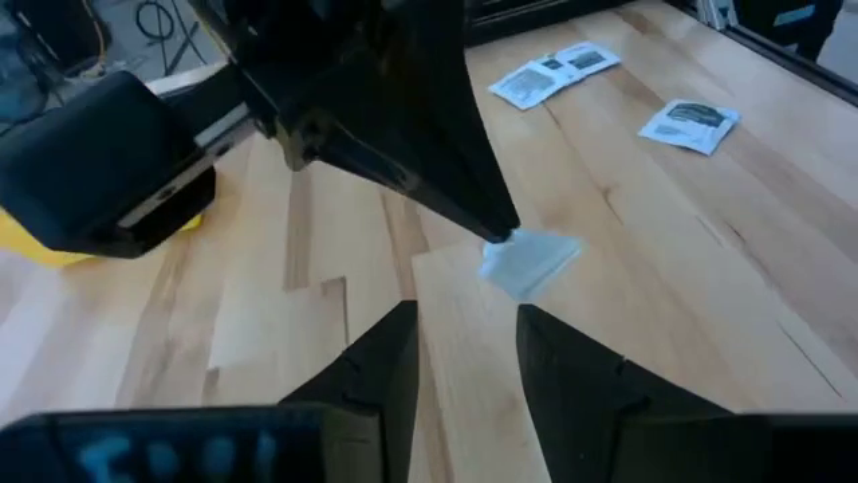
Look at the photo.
Does the plain white packet @ (526,260) have to move farther from or closer to the camera to get to the thin white packet @ (528,86)?
=> Farther
which vertical way in the frame should the gripper move to line up with the thin white packet @ (528,86)?
=> Up
Tell me whether the plain white packet @ (526,260) needs to go down or up in the image to reach the thin white packet @ (528,86).
=> Up
Should the robot shift its gripper right or left to close the space between the gripper and the thin white packet @ (528,86)?
=> Right
Right or left — which way should the gripper go to back away from the plain white packet @ (526,260)?
=> Left
